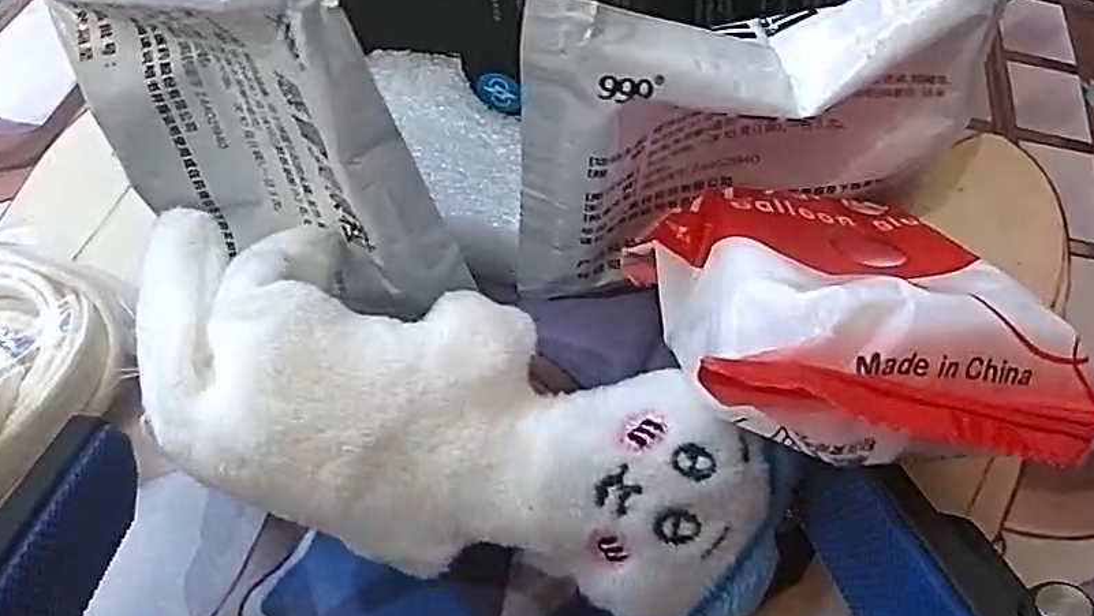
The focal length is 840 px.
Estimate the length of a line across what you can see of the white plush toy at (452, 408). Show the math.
Physical size ≈ 3.7 cm
Edge pixels: (391, 566), (495, 302)
Size in pixels = √((495 − 391)² + (566 − 302)²) = 284 px
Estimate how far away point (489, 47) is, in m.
0.151
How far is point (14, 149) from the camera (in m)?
0.205
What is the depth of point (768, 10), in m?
0.122
